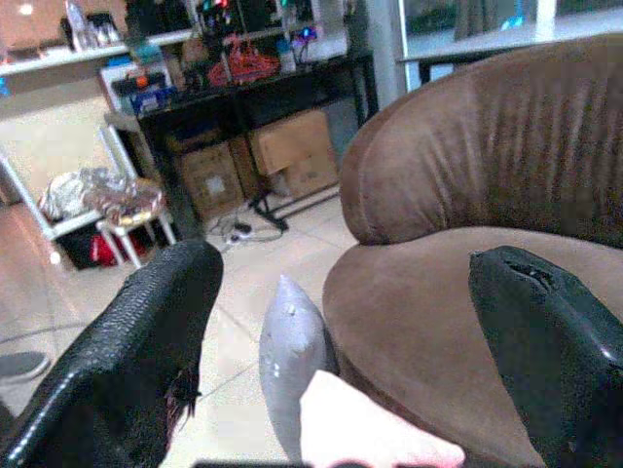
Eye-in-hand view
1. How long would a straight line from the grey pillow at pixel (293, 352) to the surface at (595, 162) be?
roughly 66cm
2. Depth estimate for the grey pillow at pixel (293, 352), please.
roughly 70cm
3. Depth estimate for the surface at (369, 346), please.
roughly 65cm
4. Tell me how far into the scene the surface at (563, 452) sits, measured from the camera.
roughly 7cm
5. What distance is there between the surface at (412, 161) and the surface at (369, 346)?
roughly 43cm
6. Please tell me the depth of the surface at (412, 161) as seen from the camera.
roughly 88cm
